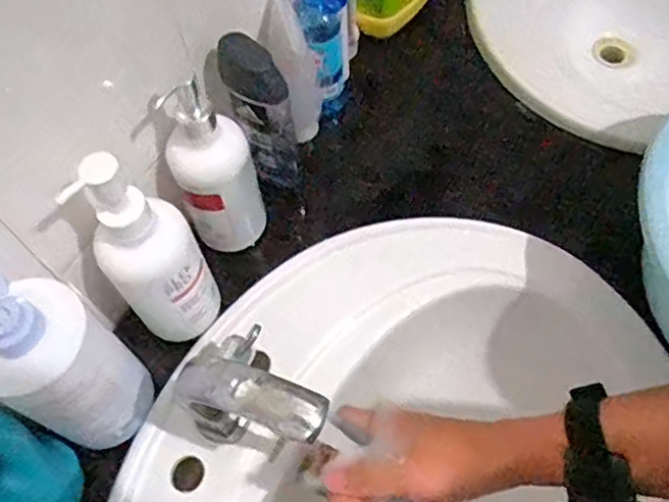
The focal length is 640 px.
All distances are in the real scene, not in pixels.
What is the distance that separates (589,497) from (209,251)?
0.396 metres

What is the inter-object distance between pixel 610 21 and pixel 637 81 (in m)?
0.103

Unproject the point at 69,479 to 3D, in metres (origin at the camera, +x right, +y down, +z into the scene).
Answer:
(-0.207, 0.179, 0.501)

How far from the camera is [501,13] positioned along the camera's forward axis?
2.390ft

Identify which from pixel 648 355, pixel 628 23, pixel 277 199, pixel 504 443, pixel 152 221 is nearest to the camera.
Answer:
pixel 504 443

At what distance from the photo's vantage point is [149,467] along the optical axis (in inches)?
20.21

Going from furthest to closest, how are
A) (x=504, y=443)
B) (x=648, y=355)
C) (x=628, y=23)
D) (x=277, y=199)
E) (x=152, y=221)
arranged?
(x=628, y=23) → (x=277, y=199) → (x=648, y=355) → (x=152, y=221) → (x=504, y=443)

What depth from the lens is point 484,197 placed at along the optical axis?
0.689 m

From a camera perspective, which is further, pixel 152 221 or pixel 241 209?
pixel 241 209

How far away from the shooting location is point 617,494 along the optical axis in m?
0.406

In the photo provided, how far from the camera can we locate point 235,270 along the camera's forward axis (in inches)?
25.65

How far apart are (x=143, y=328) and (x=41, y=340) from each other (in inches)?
6.53

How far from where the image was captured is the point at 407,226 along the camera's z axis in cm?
62.0

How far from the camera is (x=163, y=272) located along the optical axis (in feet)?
1.595

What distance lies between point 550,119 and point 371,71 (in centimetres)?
20.5

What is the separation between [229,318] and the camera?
569 mm

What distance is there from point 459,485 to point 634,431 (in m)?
0.112

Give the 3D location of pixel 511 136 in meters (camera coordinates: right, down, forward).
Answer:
(0.193, -0.125, 0.697)

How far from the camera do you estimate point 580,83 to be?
0.714 meters

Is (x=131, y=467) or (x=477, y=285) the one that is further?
(x=477, y=285)

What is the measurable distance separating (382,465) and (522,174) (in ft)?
1.270

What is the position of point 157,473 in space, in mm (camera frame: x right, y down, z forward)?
(-142, 179, 512)

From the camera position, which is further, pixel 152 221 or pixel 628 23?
pixel 628 23
